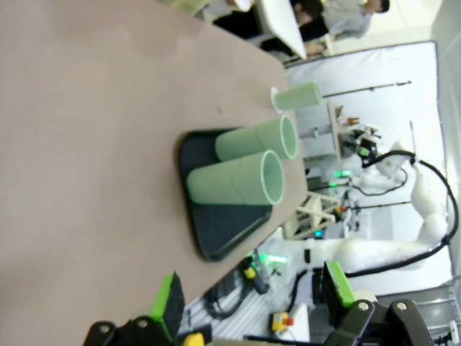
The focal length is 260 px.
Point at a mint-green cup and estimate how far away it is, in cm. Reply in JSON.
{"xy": [247, 180], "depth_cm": 39.4}
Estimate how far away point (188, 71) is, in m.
0.51
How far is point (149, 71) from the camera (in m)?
0.42
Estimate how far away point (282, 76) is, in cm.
101.8
